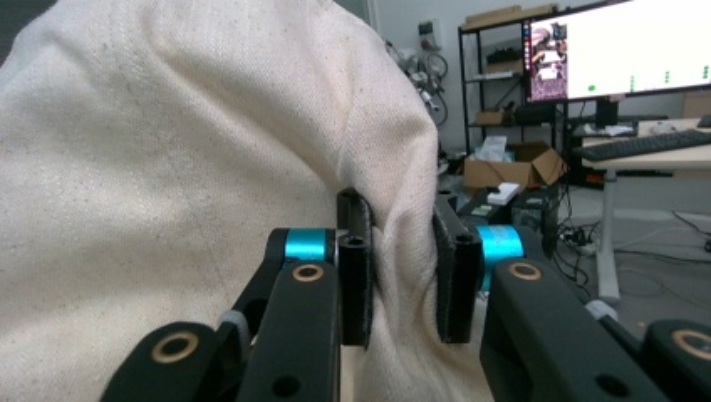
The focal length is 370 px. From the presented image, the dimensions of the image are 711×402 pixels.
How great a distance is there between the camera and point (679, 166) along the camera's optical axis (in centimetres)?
113.1

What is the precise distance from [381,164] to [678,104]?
2975mm

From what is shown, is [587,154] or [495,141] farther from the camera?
[495,141]

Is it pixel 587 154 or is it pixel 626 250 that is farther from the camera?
pixel 626 250

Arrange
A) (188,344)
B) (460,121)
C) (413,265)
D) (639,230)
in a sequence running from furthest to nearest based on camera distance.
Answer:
(460,121), (639,230), (413,265), (188,344)

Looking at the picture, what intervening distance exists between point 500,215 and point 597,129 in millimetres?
534

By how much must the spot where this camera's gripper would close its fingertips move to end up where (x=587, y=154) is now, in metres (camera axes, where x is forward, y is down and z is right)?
(1.149, -0.165, 0.799)

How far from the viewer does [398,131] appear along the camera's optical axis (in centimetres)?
10.4

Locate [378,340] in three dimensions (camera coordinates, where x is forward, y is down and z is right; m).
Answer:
(0.088, 0.034, 0.005)

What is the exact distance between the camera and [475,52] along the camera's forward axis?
3.18 meters

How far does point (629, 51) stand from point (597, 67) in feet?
0.36

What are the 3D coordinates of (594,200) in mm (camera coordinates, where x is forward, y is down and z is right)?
(2465, -1, 1624)

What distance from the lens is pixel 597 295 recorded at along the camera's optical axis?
1.54 meters

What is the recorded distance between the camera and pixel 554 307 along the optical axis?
0.06 metres

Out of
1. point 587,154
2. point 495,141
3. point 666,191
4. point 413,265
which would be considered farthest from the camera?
point 495,141

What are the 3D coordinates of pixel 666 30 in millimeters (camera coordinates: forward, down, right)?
(1285, -602, 1102)

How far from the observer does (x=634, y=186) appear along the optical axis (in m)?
1.57

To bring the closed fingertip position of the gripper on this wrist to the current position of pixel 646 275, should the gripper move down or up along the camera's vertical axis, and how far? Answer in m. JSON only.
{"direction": "down", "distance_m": 0.333}

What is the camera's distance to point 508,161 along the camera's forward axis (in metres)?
2.60

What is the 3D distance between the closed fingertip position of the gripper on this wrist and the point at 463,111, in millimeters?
3318

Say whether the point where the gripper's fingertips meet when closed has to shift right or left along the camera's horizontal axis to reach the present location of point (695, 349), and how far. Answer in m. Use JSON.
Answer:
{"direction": "right", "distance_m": 0.041}

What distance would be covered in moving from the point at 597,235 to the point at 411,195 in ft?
7.30

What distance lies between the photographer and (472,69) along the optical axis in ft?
10.64

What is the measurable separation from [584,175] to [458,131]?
3.789 ft

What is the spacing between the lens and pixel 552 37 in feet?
4.87

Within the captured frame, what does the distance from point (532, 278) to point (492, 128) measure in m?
3.38

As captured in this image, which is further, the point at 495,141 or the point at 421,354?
the point at 495,141
